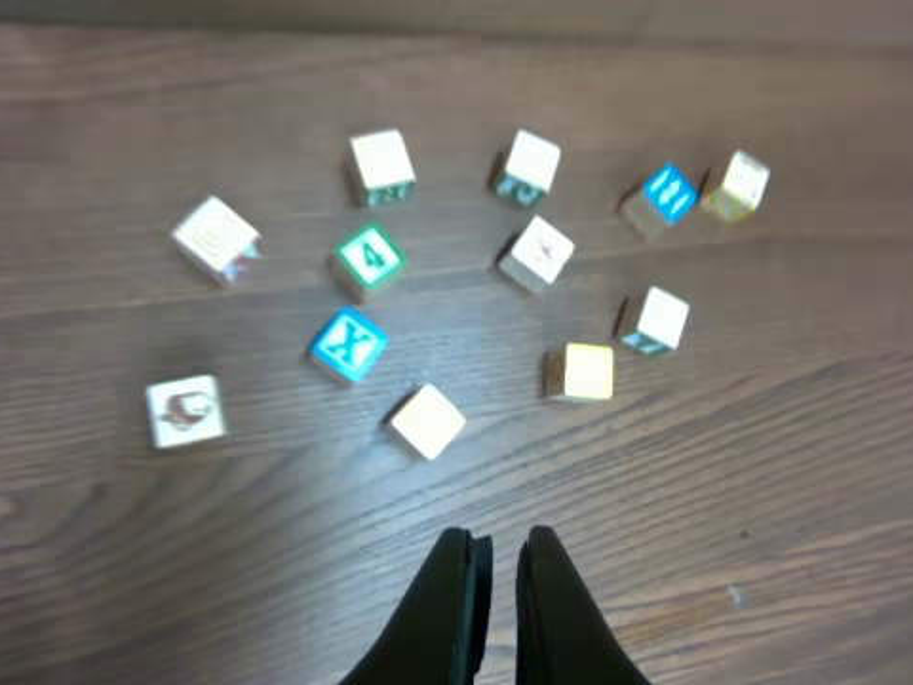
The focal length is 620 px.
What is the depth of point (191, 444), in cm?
32.5
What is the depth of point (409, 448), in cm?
35.3
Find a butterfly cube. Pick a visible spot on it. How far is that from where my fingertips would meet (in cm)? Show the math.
Where the fingertips would meet: at (477, 563), depth ≈ 9.5 cm
Butterfly cube: at (183, 400), depth ≈ 30.1 cm
Forward = object depth − fingertip depth = 30.1 − 9.5 = 20.6 cm
Right of the fingertips ≈ -14.5 cm
Down from the fingertips ≈ -0.6 cm
Distance = √(forward² + right² + down²) = √(20.6² + (-14.5)² + (-0.6)²) = 25.2 cm
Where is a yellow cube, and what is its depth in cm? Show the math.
Location: (581, 362)
Opposite edges: (546, 371), (613, 371)
Size in pixels = 613 − 546 = 67 px
Actual size ≈ 4.0 cm
Depth = focal length × actual size ÷ size in pixels = 620 × 4.0 ÷ 67 = 37.0 cm
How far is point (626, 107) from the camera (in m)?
0.449
